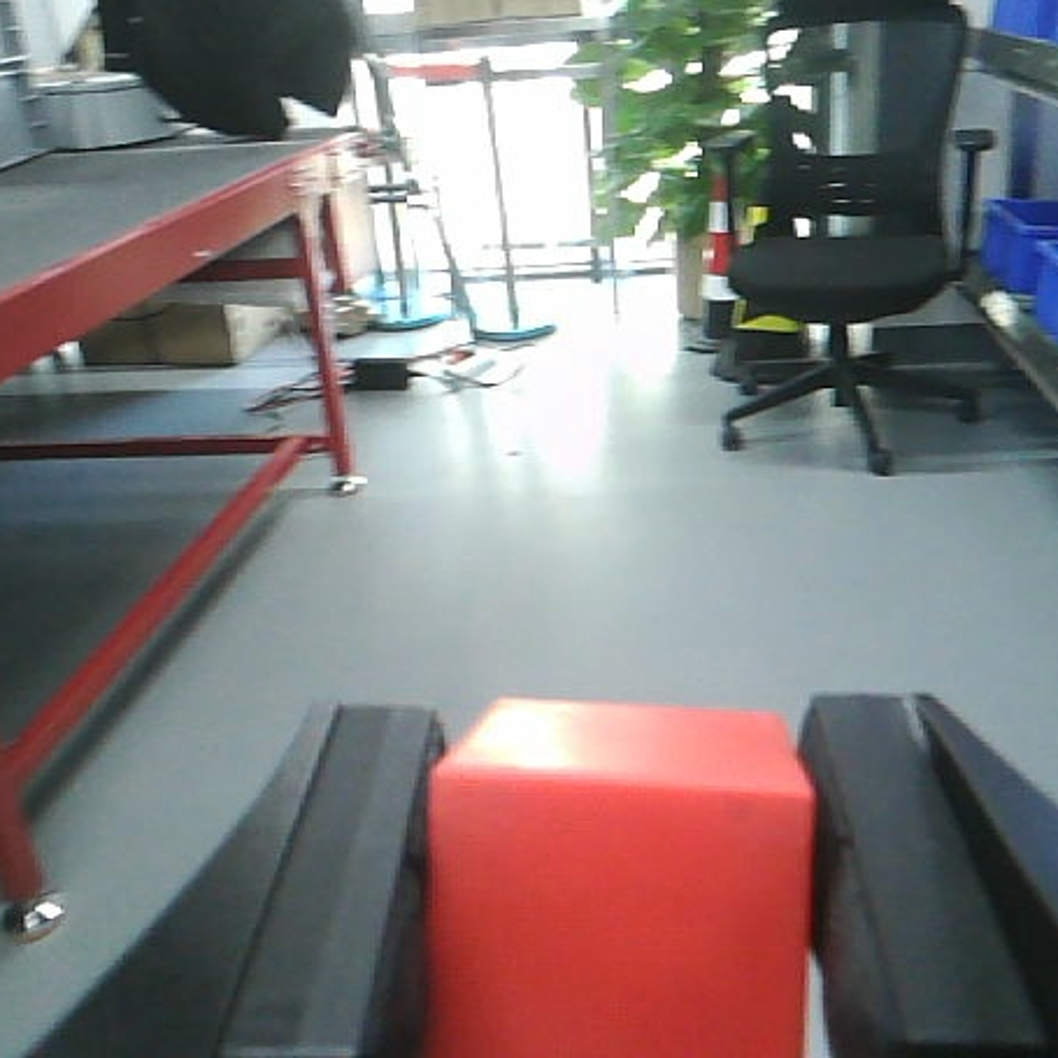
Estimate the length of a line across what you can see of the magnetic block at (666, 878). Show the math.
Real span ≈ 3.1 cm
Edges: (431, 878), (808, 878)
Apparent span = 808 - 431 = 377 px
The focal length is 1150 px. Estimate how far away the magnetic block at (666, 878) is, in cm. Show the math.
Distance from the camera = focal length × real span / apparent span = 1150 × 3.1 / 377 = 9.5 cm
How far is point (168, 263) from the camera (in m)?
1.86
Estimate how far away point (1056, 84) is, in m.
2.16
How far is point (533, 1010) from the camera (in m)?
0.09
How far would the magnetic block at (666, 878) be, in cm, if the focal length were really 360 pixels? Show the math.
Distance from the camera = focal length × real span / apparent span = 360 × 3.1 / 377 = 3.0 cm
